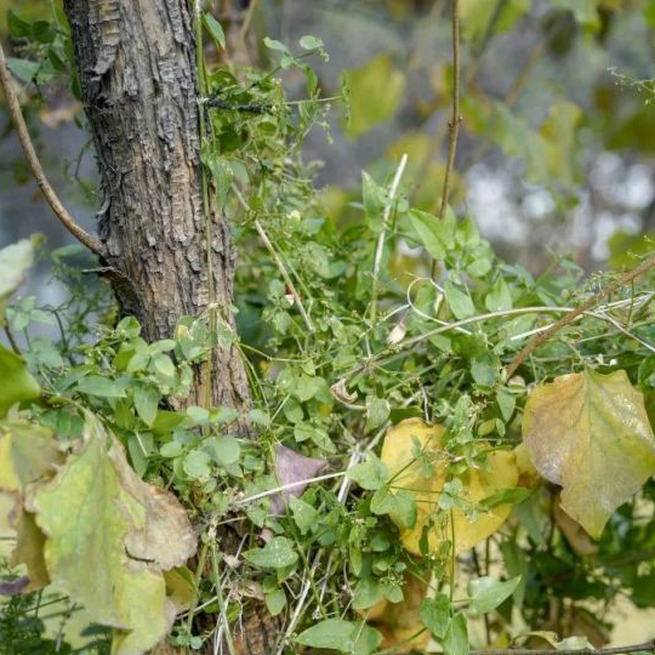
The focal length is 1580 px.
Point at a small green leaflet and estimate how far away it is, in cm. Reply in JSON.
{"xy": [342, 637], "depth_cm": 66.7}
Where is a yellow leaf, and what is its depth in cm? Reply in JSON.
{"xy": [591, 443], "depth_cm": 67.6}
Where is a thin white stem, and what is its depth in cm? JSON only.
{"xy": [306, 582], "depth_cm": 68.1}
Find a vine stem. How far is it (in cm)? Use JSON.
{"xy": [454, 87], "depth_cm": 70.6}
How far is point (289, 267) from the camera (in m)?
0.749
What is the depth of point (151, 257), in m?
0.676
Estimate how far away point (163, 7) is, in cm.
65.4
